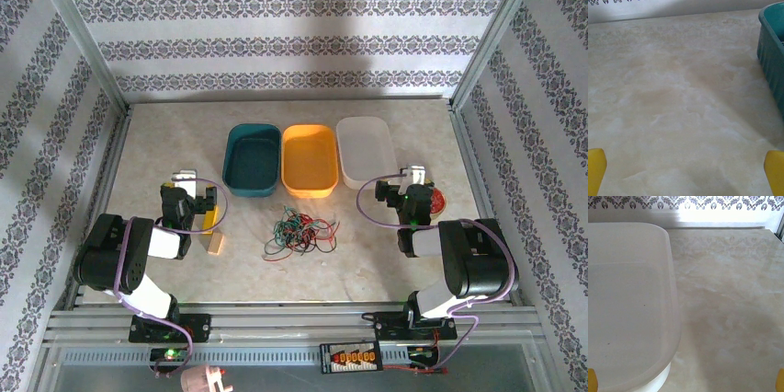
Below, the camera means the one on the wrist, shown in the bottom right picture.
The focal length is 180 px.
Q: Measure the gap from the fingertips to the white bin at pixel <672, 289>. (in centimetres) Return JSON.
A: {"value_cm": 8.6}
